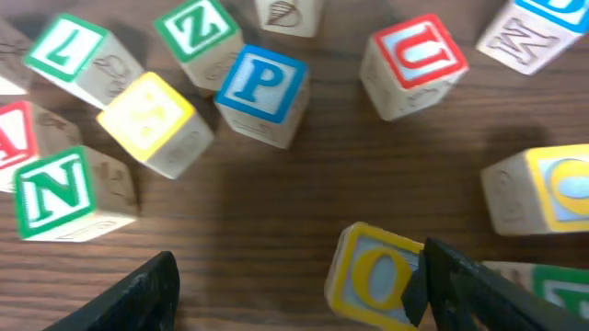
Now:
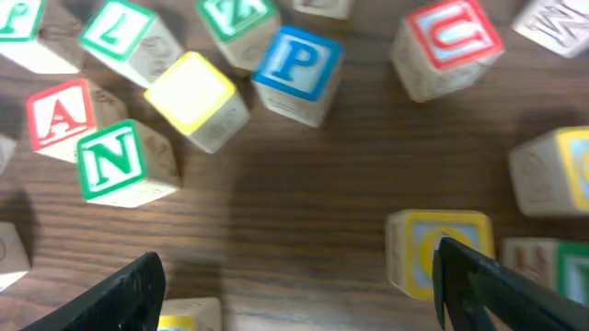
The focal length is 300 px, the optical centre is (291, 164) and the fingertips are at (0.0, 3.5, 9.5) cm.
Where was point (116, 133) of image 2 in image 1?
[61, 161]
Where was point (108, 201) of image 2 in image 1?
[51, 237]
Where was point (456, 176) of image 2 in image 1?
[428, 197]
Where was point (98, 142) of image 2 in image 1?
[41, 172]
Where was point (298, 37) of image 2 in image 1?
[262, 56]
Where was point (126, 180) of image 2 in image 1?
[72, 214]
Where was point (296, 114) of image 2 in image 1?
[262, 135]
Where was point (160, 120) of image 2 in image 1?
[115, 145]
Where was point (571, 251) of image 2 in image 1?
[549, 276]
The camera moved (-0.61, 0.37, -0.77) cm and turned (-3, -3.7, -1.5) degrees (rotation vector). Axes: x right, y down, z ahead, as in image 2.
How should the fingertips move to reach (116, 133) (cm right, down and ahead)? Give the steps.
Same point in image 1: (61, 161)
Lens distortion: small
Corrected for the turn = (61, 161) rotated by (3, 3.7, 1.5) degrees = (90, 140)
Parallax in x = 90 − 116 = -26 px
Pixels from centre = 90 − 291 = -201 px
Depth = (focal length × move right − pixels from centre × move ahead) / parallax = (300 × (-0.61) − (-201) × (-0.77)) / (-26) = (-183 − 154.77) / (-26) = -337.77 / (-26) = 13.0 cm
Right of the camera = (x − centre x) × depth / focal length = (116 − 291) × 13.0 / 300 = -7.6 cm
Down from the camera = (y − centre y) × depth / focal length = (133 − 164) × 13.0 / 300 = -1.3 cm
From the fingertips = (right, down, depth) − fingertips = (-7.6, -1.3, 13.0) − (0.0, 3.5, 9.5) = (-7.6, -4.8, 3.5) cm
Between the fingers? no
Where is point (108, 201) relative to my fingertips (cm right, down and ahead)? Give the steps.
Same point in image 1: (51, 237)
Lens distortion: small
Corrected for the turn = (51, 237) rotated by (3, 3.7, 1.5) degrees = (82, 212)
Parallax in x = 82 − 108 = -26 px
Pixels from centre = 82 − 291 = -209 px
Depth = (focal length × move right − pixels from centre × move ahead) / parallax = (300 × (-0.61) − (-209) × (-0.77)) / (-26) = (-183 − 160.93) / (-26) = -343.93 / (-26) = 13.2 cm
Right of the camera ≈ -8.2 cm
Down from the camera ≈ 1.7 cm
From the fingertips = (right, down, depth) − fingertips = (-8.2, 1.7, 13.2) − (0.0, 3.5, 9.5) = (-8.2, -1.8, 3.7) cm
Between the fingers? no
